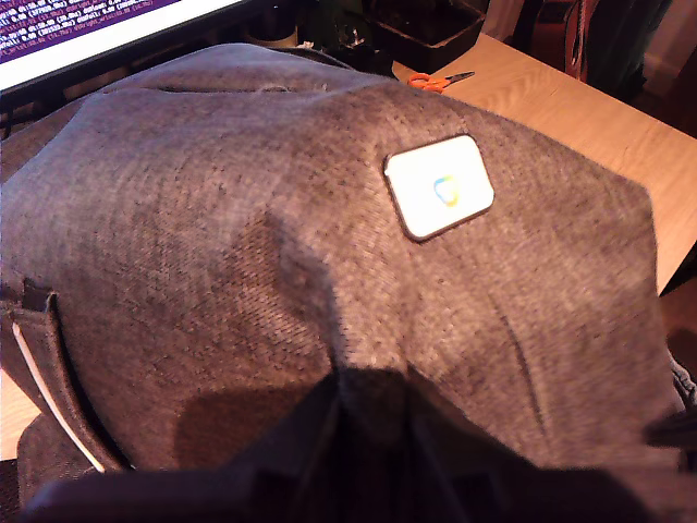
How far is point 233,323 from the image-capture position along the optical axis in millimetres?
133

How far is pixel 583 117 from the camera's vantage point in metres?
0.662

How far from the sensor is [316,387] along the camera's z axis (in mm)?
114

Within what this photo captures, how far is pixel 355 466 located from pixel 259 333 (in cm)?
4.3

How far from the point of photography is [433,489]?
3.37 inches

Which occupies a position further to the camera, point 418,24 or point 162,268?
point 418,24

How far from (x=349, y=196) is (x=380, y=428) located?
0.185 feet

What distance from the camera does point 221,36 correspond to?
22.10 inches

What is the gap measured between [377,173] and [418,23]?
0.637 metres

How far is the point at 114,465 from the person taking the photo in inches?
7.30

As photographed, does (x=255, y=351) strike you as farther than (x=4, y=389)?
No

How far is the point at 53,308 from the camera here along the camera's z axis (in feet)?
0.559

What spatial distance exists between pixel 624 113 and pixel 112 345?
71.3 cm

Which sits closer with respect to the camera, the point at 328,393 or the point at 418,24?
the point at 328,393

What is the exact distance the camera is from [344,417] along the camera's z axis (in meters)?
0.109

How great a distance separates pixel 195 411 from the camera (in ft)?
0.493

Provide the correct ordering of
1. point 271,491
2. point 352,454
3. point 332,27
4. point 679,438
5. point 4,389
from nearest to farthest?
point 271,491, point 352,454, point 679,438, point 4,389, point 332,27

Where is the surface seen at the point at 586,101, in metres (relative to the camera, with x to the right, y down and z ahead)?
(0.318, -0.229, 0.684)

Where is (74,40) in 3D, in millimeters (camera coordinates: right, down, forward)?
(-240, -193, 421)

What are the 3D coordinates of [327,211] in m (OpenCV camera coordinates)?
(-0.007, -0.014, 0.122)

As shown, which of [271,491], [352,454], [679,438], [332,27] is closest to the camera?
[271,491]

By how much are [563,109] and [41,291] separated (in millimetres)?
671
